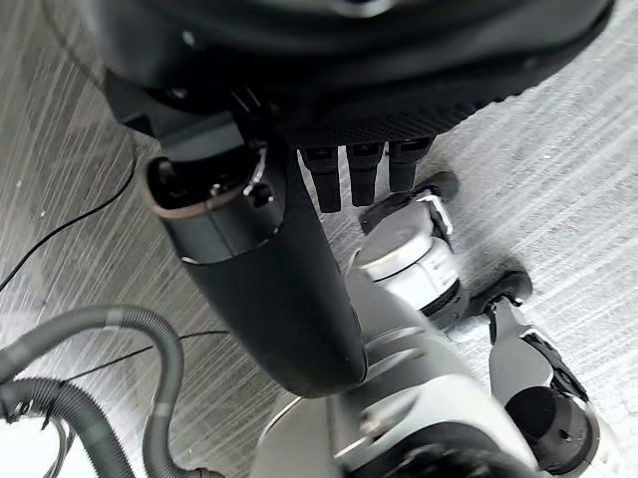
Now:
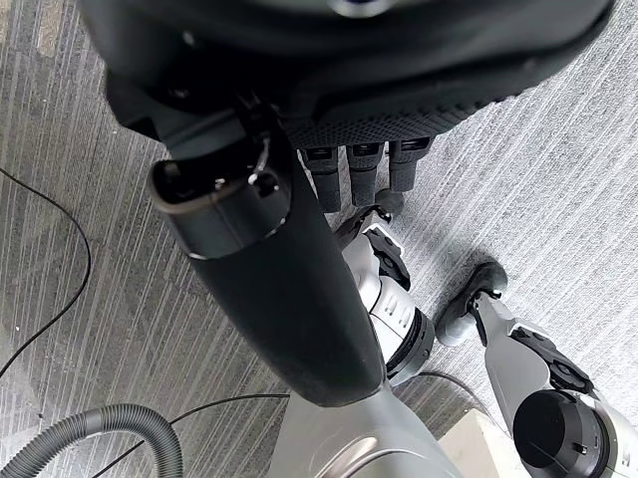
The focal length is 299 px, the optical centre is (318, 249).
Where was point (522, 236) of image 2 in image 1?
[561, 255]
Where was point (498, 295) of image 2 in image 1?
[519, 303]
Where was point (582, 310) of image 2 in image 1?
[592, 340]
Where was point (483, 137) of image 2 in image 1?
[560, 147]
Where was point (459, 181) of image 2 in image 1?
[520, 184]
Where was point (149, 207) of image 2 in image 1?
hidden
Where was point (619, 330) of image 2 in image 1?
[618, 368]
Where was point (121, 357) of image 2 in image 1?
[137, 267]
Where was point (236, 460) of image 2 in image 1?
[219, 390]
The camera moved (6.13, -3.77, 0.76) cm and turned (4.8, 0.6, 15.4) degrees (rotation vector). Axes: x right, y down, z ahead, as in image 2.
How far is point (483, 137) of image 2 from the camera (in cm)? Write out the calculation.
Match in image 1: (560, 147)
Lens distortion: small
Corrected for the turn = (560, 147) rotated by (-4.8, -0.6, -15.4) degrees = (516, 118)
Parallax in x = 516 - 483 = 33 px
Pixels from centre = 516 - 318 = 198 px
Depth = (focal length · move right - pixels from centre · move ahead) / parallax = (299 · 6.13 - 198 · 0.76) / 33 = (1832.87 - 150.48) / 33 = 1682.39 / 33 = 51.0 cm
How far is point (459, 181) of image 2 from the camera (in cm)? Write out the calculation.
Match in image 1: (520, 184)
Lens distortion: small
Corrected for the turn = (520, 184) rotated by (-4.8, -0.6, -15.4) degrees = (491, 161)
Parallax in x = 491 - 459 = 32 px
Pixels from centre = 491 - 318 = 173 px
Depth = (focal length · move right - pixels from centre · move ahead) / parallax = (299 · 6.13 - 173 · 0.76) / 32 = (1832.87 - 131.48) / 32 = 1701.39 / 32 = 53.2 cm
